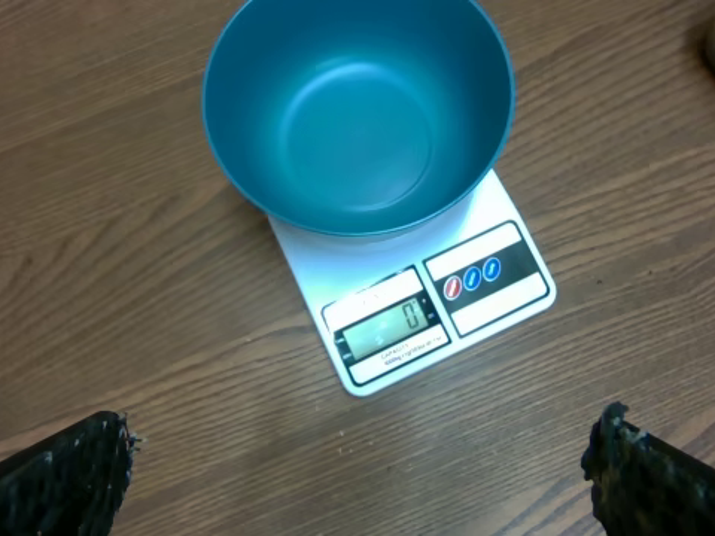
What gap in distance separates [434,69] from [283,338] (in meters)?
0.205

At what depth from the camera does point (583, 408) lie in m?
0.309

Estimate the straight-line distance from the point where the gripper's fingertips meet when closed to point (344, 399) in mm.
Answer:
229

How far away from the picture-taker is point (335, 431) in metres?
0.313

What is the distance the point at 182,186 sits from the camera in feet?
1.183

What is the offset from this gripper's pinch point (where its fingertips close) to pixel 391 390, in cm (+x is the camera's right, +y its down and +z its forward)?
(2.1, 4.7, 22.2)

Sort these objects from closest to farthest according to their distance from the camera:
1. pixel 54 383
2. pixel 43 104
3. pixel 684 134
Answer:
pixel 54 383 → pixel 684 134 → pixel 43 104

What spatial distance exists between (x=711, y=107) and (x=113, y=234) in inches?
17.85

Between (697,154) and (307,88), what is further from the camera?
(697,154)

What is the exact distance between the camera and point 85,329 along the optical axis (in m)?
0.337

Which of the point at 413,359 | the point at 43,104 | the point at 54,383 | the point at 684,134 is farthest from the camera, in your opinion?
the point at 43,104

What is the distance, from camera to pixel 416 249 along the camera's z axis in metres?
0.316

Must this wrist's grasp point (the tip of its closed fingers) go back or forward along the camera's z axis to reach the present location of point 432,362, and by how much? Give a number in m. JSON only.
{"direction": "forward", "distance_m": 0.212}

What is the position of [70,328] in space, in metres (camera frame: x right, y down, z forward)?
(-0.200, 0.042, 0.338)

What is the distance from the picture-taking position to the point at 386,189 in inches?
12.47

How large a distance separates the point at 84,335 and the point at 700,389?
0.415 metres

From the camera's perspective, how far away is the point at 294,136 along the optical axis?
0.319 meters

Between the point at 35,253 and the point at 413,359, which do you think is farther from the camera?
the point at 35,253

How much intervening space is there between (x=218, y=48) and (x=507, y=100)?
0.519 ft

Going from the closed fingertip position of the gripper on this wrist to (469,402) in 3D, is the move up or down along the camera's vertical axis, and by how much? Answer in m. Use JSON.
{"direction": "down", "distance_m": 0.054}

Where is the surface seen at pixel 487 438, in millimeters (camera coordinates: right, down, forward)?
(83, 109, 308)

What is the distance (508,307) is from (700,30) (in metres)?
0.280

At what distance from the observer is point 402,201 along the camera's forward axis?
31.3cm

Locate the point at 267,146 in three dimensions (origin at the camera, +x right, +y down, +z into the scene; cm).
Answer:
(-5.7, -7.7, 30.9)

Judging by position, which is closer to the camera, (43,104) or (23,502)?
(23,502)

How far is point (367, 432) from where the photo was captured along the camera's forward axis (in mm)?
312

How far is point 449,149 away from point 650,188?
15.6 centimetres
